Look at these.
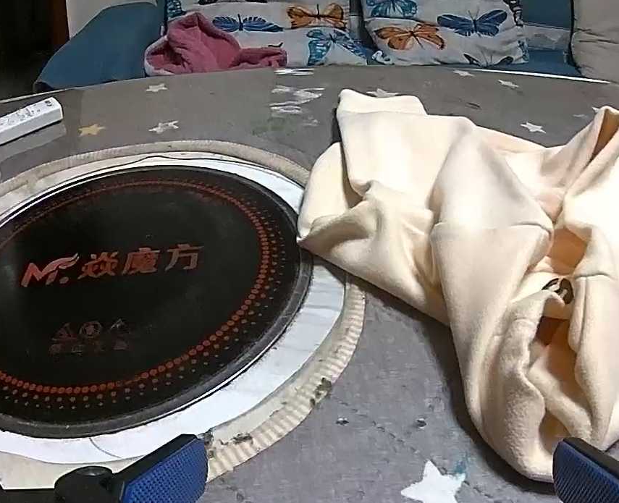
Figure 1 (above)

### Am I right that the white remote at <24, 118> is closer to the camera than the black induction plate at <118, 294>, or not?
No

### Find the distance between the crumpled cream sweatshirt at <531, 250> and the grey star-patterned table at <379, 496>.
12 centimetres

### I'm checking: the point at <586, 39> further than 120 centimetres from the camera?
Yes

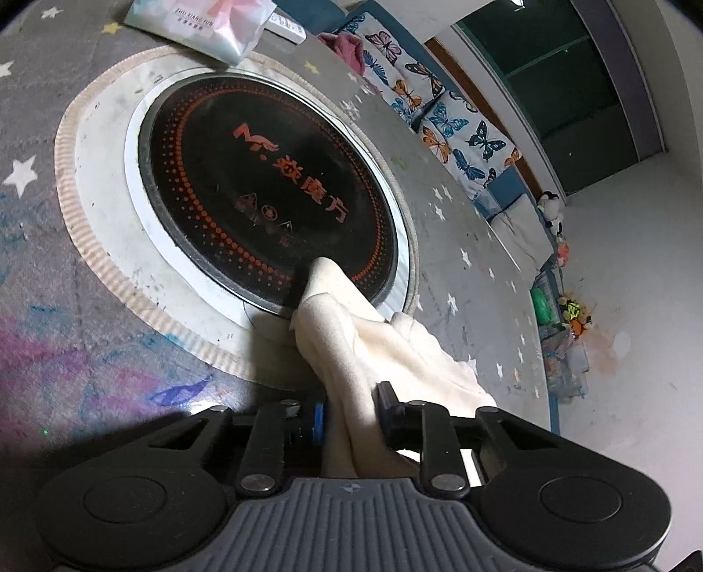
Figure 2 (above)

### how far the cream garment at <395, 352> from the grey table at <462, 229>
35 centimetres

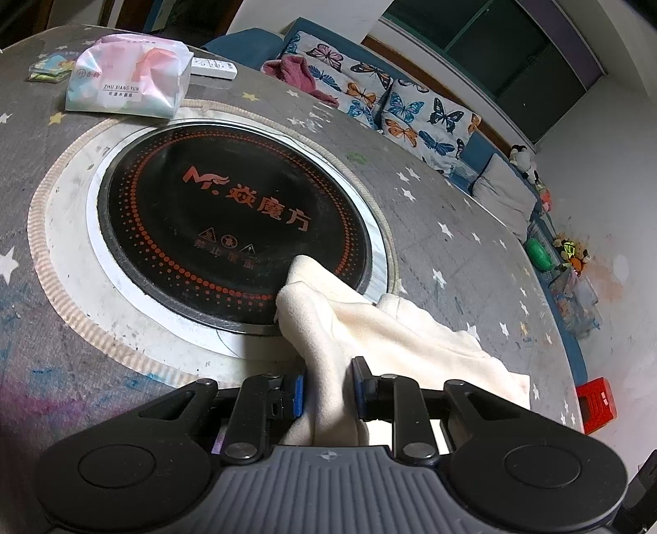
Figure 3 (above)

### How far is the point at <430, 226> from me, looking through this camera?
38 centimetres

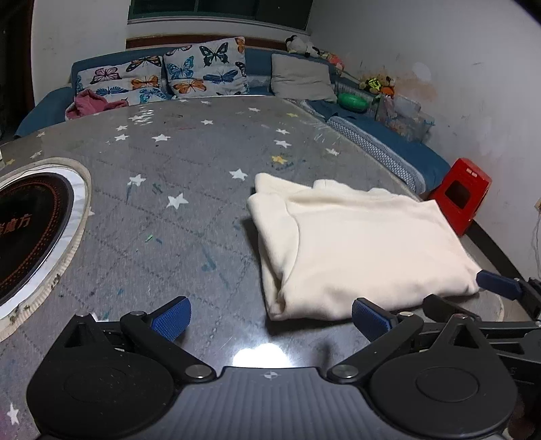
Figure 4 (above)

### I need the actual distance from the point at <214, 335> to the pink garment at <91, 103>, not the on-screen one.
152 centimetres

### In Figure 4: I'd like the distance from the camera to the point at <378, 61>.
176 centimetres

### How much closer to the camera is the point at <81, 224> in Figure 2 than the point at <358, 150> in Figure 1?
25 centimetres

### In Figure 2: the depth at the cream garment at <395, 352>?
18 centimetres

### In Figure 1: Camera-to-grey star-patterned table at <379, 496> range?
18 centimetres

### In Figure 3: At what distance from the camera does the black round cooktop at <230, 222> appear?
21 centimetres

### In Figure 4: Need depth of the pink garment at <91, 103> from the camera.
99 centimetres

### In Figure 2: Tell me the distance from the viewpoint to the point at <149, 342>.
12 centimetres

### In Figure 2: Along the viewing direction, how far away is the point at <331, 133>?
30 centimetres

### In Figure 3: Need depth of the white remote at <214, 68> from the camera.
31 centimetres

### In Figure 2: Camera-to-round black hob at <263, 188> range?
20 centimetres

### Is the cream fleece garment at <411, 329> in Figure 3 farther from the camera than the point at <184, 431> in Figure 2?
Yes

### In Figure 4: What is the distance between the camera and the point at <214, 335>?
16 centimetres

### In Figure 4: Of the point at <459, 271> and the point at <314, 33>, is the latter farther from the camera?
Yes

